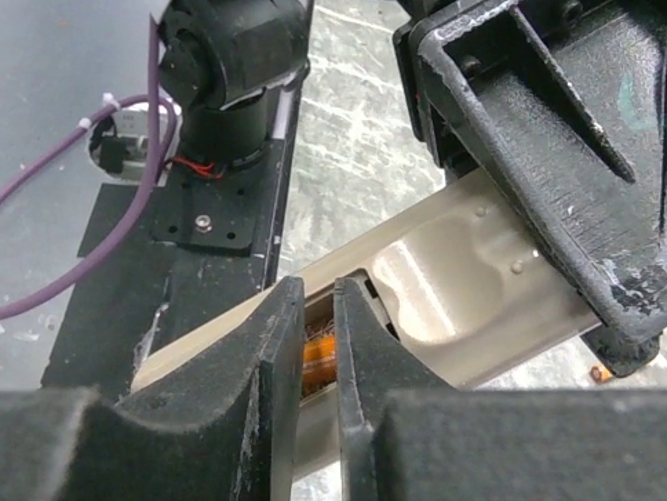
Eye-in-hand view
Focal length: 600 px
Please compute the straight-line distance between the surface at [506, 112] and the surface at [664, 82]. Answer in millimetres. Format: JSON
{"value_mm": 38}

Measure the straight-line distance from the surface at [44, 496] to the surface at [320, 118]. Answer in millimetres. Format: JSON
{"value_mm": 494}

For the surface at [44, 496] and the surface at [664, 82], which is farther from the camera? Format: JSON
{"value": "surface at [664, 82]"}

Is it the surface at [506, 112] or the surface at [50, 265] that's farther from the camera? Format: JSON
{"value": "surface at [50, 265]"}

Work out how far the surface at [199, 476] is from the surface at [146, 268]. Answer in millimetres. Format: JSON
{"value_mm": 369}

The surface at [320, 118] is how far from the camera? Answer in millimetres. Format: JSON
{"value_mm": 508}

